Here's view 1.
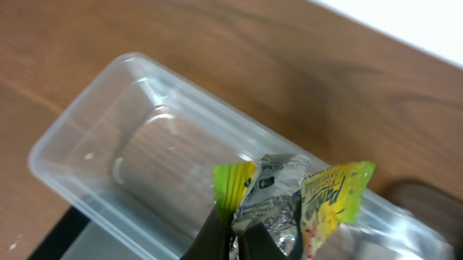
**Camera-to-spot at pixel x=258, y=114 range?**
31.1 centimetres

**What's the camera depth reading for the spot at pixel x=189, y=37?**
34.4 centimetres

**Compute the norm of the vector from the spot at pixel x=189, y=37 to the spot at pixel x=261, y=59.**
11.0 centimetres

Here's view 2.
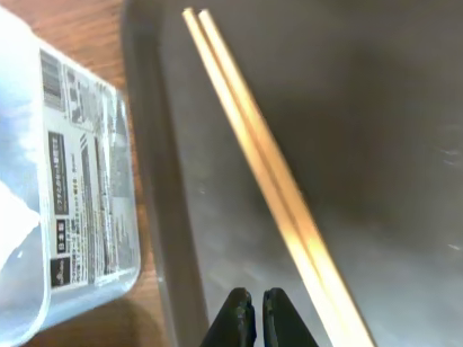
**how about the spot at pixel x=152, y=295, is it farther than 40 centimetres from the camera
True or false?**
false

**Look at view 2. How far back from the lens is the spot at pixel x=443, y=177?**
14.8 centimetres

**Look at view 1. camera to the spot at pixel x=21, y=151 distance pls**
28.5 centimetres

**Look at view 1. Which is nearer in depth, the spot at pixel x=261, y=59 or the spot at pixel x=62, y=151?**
the spot at pixel x=62, y=151

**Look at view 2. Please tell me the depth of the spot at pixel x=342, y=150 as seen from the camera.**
16.2 centimetres

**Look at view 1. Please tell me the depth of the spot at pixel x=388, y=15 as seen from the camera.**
32.8 centimetres

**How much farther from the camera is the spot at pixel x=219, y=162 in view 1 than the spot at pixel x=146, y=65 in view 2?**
9.5 centimetres

